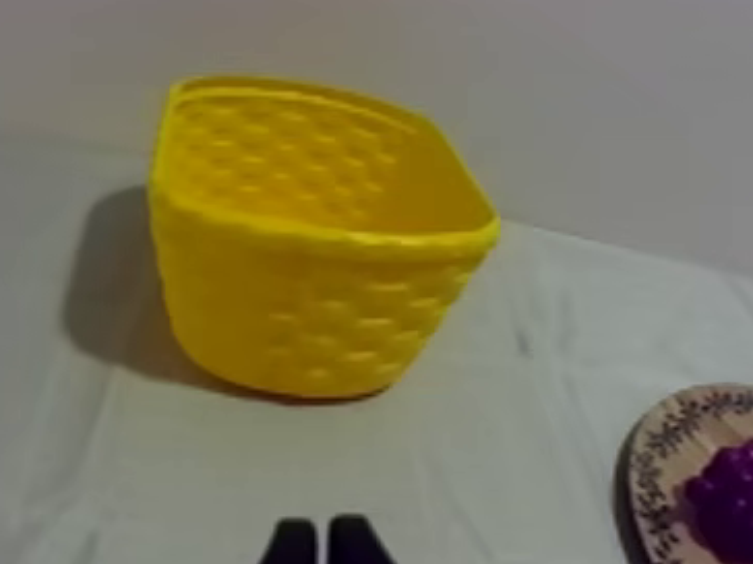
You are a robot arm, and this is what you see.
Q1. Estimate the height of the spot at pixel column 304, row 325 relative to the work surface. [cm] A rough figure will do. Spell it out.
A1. Six centimetres

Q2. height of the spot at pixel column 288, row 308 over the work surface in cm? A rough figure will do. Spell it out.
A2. Seven centimetres

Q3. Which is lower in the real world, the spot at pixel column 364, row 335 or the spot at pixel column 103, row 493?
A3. The spot at pixel column 103, row 493

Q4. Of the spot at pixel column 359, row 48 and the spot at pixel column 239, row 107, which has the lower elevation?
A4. The spot at pixel column 239, row 107

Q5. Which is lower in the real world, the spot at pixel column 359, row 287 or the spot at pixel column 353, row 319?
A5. The spot at pixel column 353, row 319

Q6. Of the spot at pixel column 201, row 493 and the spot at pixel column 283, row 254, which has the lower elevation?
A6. The spot at pixel column 201, row 493

